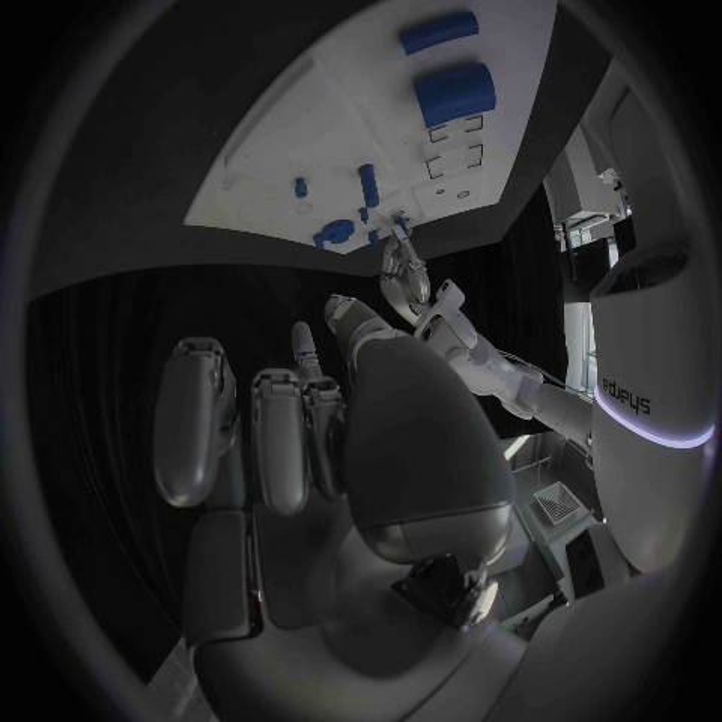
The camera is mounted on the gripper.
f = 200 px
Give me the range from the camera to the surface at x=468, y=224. The depth of the surface at x=468, y=224 is 0.434 meters.
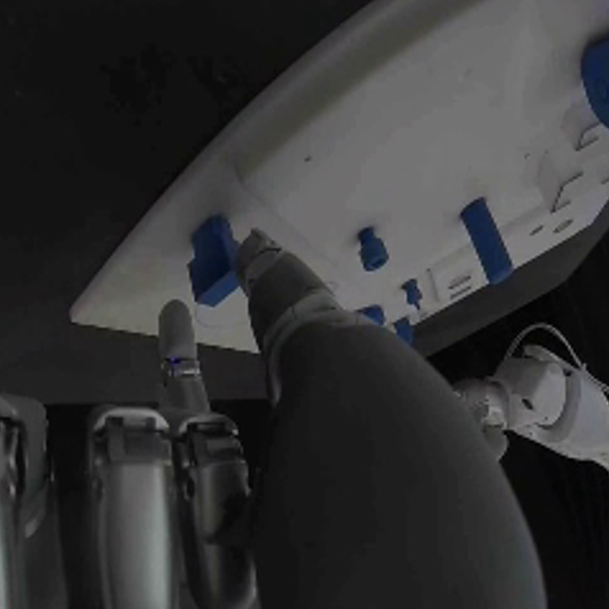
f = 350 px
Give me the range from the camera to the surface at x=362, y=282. The depth of the surface at x=362, y=282 is 0.264 meters.
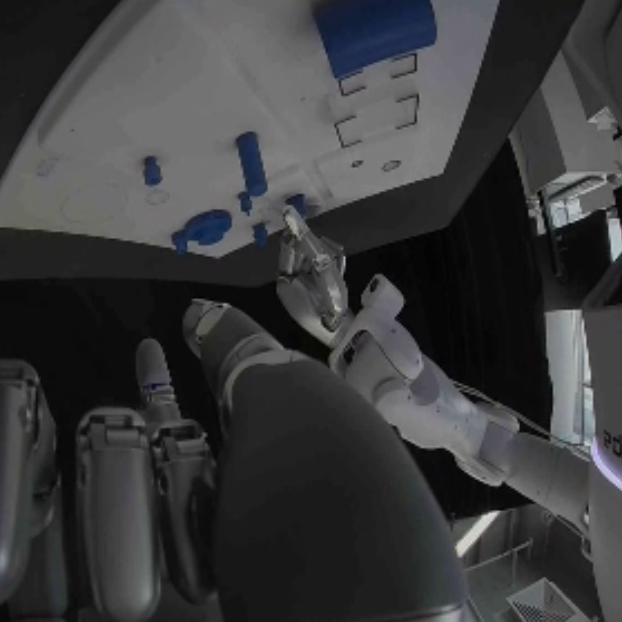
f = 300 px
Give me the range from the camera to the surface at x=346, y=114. The depth of the surface at x=346, y=114 is 0.219 meters.
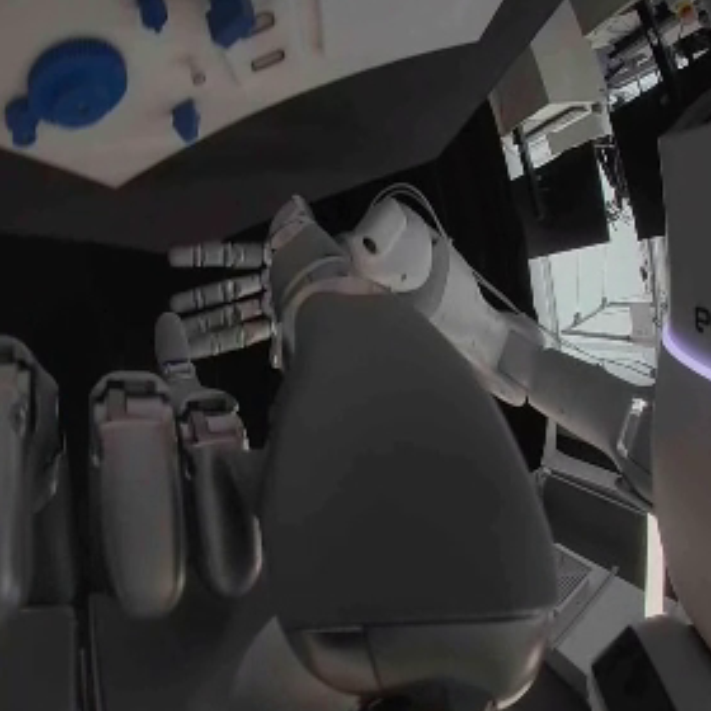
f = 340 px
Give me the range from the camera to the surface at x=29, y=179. The depth of the surface at x=29, y=179 is 0.174 meters.
